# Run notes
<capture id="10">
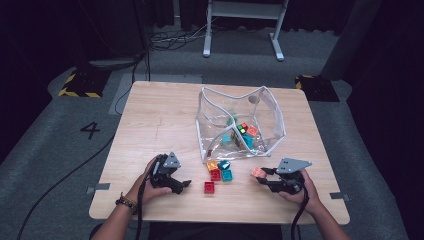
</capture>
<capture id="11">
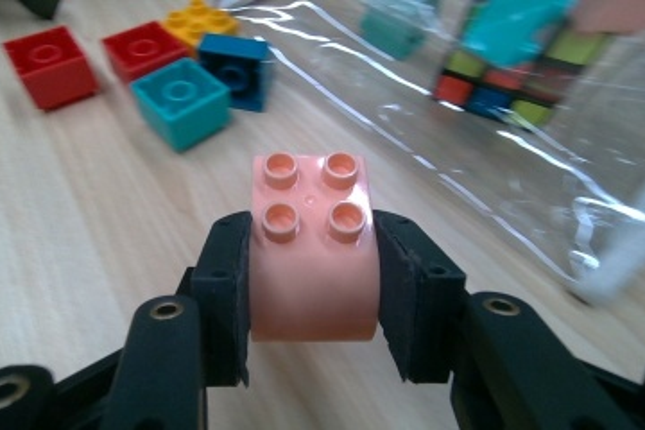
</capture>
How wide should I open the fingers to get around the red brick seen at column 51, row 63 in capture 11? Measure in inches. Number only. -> 1.2
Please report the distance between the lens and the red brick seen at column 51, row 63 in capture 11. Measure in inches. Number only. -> 7.3
